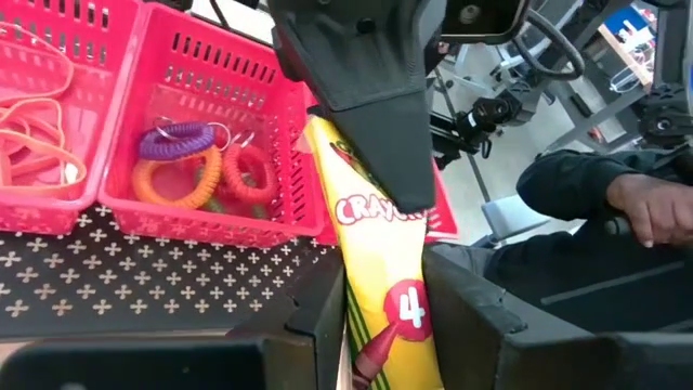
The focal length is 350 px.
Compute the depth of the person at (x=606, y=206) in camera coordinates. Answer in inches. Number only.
23.7
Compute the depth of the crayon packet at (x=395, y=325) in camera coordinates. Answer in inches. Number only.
3.5
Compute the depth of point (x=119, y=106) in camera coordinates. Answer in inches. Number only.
6.6
